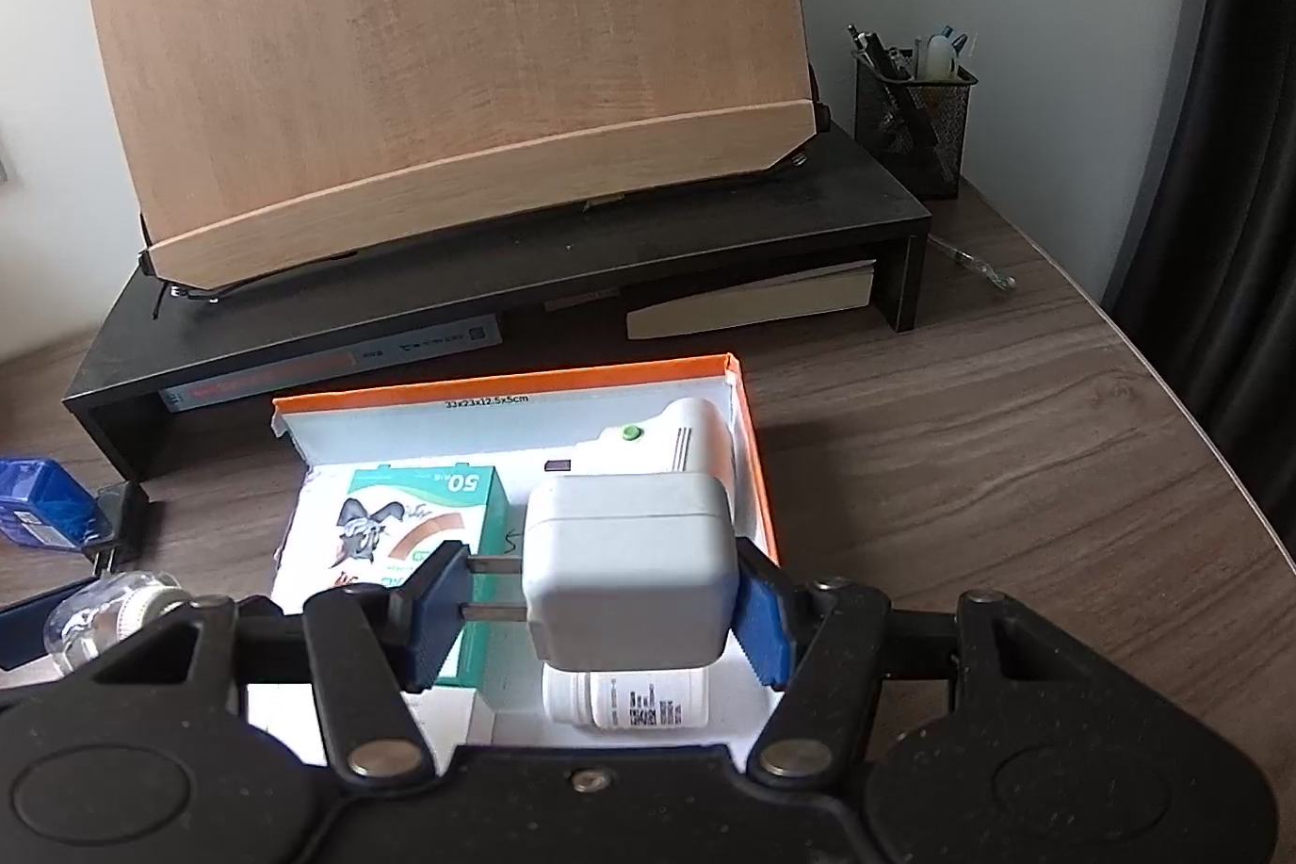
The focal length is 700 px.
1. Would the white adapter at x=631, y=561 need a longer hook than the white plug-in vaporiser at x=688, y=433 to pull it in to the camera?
no
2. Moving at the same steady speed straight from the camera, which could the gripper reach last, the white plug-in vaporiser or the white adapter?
the white plug-in vaporiser
